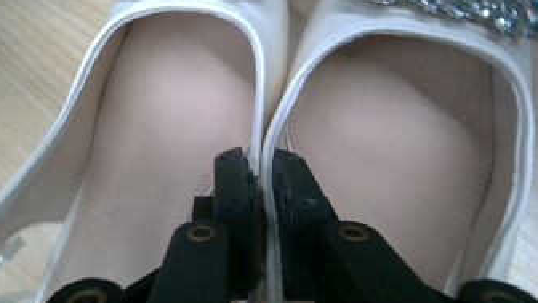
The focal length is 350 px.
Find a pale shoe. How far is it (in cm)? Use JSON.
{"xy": [404, 116], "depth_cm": 12.3}
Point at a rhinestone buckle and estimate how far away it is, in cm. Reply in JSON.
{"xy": [509, 13], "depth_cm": 8.3}
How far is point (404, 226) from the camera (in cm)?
12.1
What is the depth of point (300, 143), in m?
0.13
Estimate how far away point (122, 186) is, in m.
0.15
